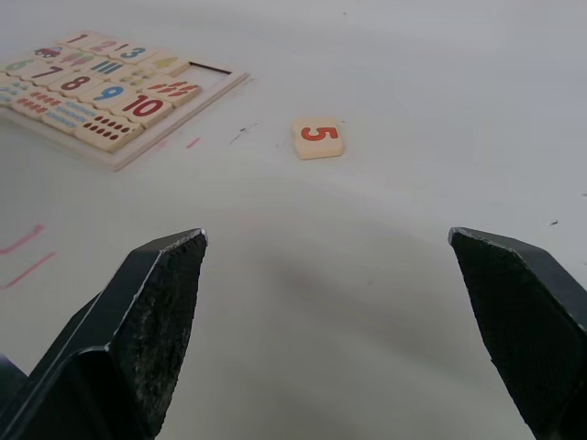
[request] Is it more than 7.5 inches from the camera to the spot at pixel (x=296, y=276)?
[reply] No.
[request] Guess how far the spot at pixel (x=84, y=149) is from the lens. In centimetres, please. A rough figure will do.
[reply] 21 centimetres.
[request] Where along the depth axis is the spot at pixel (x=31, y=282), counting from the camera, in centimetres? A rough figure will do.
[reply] About 15 centimetres.
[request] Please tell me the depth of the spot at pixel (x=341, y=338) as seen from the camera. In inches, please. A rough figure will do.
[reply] Looks like 5 inches.
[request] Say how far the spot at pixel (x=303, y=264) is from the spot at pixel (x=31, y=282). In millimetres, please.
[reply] Around 118 millimetres.
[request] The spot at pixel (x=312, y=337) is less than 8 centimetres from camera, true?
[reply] No.
